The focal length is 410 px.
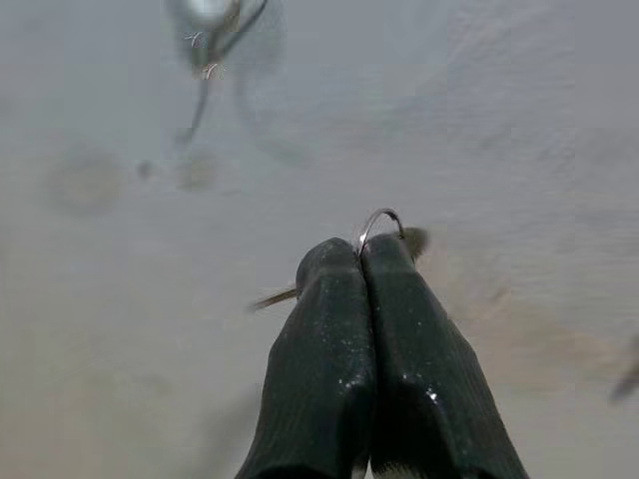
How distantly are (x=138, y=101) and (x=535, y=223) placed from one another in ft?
0.694

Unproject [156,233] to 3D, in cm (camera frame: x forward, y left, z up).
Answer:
(26.1, 10.5, 0.0)

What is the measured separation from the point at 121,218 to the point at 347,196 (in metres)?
0.165

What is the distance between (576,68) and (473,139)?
40mm

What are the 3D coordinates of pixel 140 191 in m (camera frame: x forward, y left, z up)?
(0.253, 0.112, 0.026)

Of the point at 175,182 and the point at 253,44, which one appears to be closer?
the point at 253,44

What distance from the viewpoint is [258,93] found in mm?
194

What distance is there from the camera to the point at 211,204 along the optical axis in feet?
0.761

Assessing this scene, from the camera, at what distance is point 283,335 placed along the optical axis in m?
0.067

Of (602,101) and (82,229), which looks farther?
(82,229)

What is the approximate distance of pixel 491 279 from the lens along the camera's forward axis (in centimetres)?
17.9

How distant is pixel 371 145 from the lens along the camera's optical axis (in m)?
0.180

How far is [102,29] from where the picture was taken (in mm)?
218

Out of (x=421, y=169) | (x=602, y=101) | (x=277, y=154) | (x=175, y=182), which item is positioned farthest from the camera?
(x=175, y=182)

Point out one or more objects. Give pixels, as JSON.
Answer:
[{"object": "key", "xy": [385, 222]}]

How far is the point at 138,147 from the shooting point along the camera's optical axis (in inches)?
9.43

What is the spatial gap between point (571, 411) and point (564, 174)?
112 mm

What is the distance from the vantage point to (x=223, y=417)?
302mm
